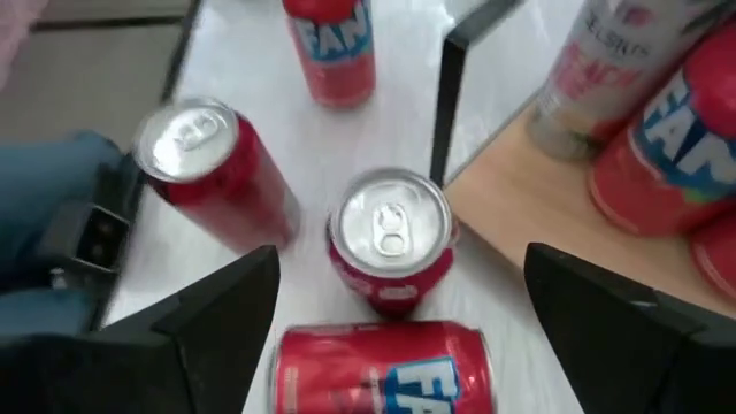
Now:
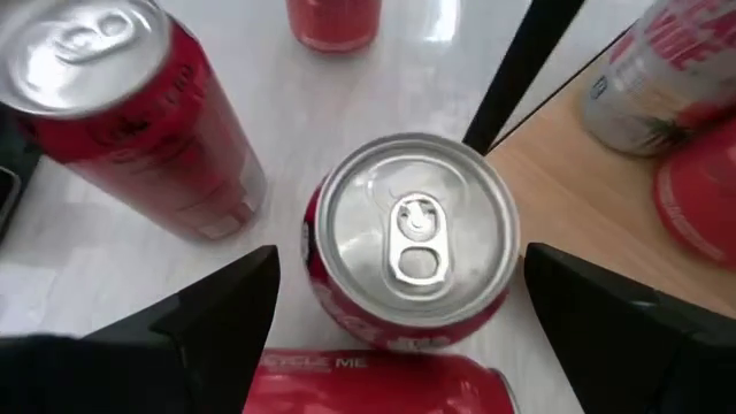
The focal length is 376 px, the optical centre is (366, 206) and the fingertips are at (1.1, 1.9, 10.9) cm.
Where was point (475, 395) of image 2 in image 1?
[460, 345]
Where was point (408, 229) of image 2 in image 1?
[384, 225]
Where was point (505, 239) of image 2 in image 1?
[444, 225]
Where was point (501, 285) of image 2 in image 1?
[442, 248]
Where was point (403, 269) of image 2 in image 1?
[383, 248]
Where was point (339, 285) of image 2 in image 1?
[347, 261]
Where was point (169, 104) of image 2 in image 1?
[239, 166]
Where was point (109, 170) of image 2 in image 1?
[206, 211]
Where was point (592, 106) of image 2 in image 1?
[536, 128]
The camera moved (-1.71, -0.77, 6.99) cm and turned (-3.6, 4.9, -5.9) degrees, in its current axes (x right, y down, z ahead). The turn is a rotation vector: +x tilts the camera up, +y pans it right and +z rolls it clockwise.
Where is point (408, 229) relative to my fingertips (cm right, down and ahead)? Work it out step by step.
Same point in image 1: (384, 225)
Lens distortion: small
Corrected for the turn = (384, 225) rotated by (3.6, -4.9, 5.9) degrees = (351, 201)
Parallax in x = 351 - 408 = -57 px
Pixels from centre = 351 - 366 = -15 px
Depth = (focal length * move right - pixels from centre * move ahead) / parallax = (376 * (-1.71) - (-15) * 6.99) / (-57) = (-642.96 - (-104.85)) / (-57) = -538.11 / (-57) = 9.4 cm
Right of the camera = (x - centre x) * depth / focal length = (408 - 366) * 9.4 / 376 = 1.1 cm
Down from the camera = (y - centre y) * depth / focal length = (229 - 206) * 9.4 / 376 = 0.6 cm
From the fingertips = (right, down, depth) - fingertips = (1.1, 0.6, 9.4) - (1.1, 1.9, 10.9) = (0.0, -1.3, -1.5) cm
Would closing now pinch that exact spot? maybe
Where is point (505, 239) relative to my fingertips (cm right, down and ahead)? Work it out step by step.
Same point in image 1: (444, 225)
Lens distortion: small
Corrected for the turn = (444, 225) rotated by (3.6, -4.9, 5.9) degrees = (410, 207)
Parallax in x = 410 - 505 = -95 px
Pixels from centre = 410 - 366 = 44 px
Depth = (focal length * move right - pixels from centre * move ahead) / parallax = (376 * (-1.71) - 44 * 6.99) / (-95) = (-642.96 - 307.56) / (-95) = -950.52 / (-95) = 10.0 cm
Right of the camera = (x - centre x) * depth / focal length = (505 - 366) * 10.0 / 376 = 3.7 cm
Down from the camera = (y - centre y) * depth / focal length = (239 - 206) * 10.0 / 376 = 0.9 cm
From the fingertips = (right, down, depth) - fingertips = (3.7, 0.9, 10.0) - (1.1, 1.9, 10.9) = (2.6, -1.0, -0.9) cm
Would closing now pinch that exact spot? maybe
